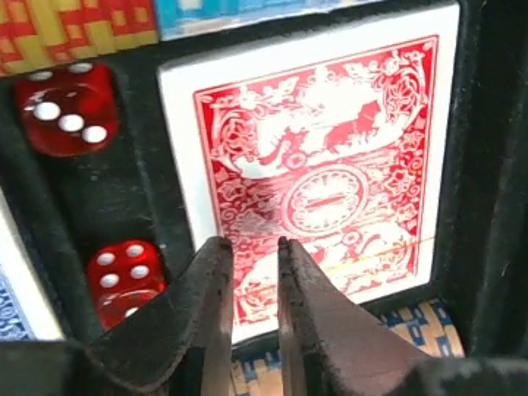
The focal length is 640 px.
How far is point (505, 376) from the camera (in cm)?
3.3
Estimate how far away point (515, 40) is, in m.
0.13
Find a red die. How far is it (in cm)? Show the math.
Location: (63, 97)
Edge pixels: (22, 123), (115, 99)
Size in pixels = sqrt((115 - 22)^2 + (123 - 99)^2) = 96 px
Actual size ≈ 1.8 cm
Depth = focal length * actual size / size in pixels = 640 * 1.8 / 96 = 12.0 cm
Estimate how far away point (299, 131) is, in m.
0.14
